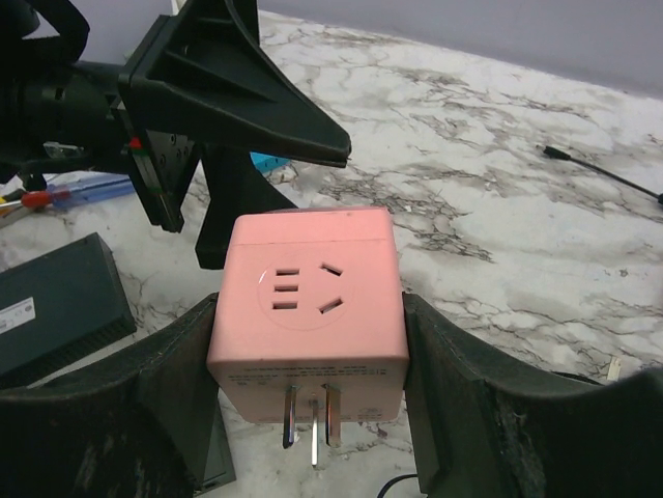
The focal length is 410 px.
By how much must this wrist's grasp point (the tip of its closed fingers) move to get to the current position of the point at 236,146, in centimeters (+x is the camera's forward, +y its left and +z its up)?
(1.2, 3.3, 6.1)

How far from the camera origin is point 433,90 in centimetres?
50.8

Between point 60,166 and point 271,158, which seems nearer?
point 60,166

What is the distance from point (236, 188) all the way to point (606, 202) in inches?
13.45

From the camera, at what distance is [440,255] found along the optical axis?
13.77 inches

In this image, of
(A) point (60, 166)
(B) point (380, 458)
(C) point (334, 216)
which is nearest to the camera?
(C) point (334, 216)

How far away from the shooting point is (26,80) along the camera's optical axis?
0.192 meters

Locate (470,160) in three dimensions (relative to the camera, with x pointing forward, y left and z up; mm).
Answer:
(424, -142, 96)

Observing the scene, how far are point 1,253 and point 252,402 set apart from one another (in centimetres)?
37.7

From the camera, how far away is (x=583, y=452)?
0.047 meters

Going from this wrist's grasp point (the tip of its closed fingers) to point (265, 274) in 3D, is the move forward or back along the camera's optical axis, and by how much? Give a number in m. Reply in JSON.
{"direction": "back", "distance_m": 0.018}

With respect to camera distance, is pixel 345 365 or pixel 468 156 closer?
pixel 345 365

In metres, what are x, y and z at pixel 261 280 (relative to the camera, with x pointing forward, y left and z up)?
(0.130, 0.023, -0.009)

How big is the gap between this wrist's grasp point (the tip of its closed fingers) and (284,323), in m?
0.031

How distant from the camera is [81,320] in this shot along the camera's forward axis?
29.9cm

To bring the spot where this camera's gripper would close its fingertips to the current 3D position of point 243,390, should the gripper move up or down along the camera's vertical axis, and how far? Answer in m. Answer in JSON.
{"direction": "down", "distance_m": 0.024}

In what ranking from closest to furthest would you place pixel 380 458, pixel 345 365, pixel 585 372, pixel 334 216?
pixel 345 365 → pixel 334 216 → pixel 380 458 → pixel 585 372

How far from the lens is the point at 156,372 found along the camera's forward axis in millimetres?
86

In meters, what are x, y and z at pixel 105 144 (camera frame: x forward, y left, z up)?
(0.196, 0.112, 0.052)

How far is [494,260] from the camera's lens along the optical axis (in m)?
0.344

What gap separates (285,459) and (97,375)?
20.9 cm

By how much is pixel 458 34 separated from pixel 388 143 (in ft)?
0.802

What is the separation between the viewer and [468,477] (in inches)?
3.11

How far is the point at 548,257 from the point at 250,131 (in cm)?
29.0

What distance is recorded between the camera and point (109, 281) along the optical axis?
1.047ft

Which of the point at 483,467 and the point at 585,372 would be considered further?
the point at 585,372

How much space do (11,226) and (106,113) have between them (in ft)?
0.984
